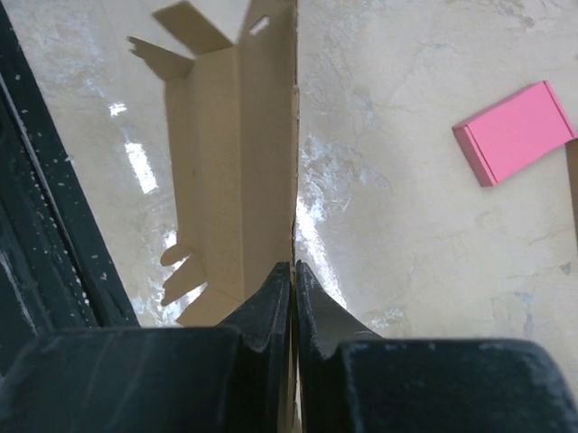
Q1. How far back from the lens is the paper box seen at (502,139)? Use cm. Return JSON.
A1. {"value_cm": 42.7}

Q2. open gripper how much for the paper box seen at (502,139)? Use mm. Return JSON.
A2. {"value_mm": 83}

